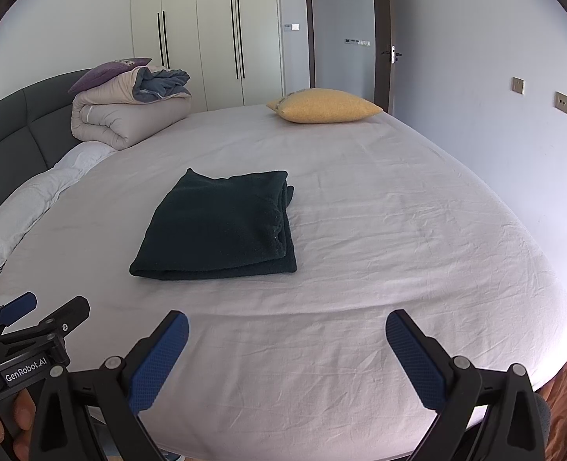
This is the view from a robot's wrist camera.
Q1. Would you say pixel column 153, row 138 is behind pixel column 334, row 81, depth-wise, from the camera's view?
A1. no

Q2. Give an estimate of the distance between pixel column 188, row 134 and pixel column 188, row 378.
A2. Measured in 3D, the distance from pixel column 188, row 134 to pixel column 188, row 378 is 112 cm.

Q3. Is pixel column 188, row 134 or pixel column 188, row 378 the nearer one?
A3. Depth-wise, of pixel column 188, row 134 and pixel column 188, row 378, the nearer is pixel column 188, row 378.

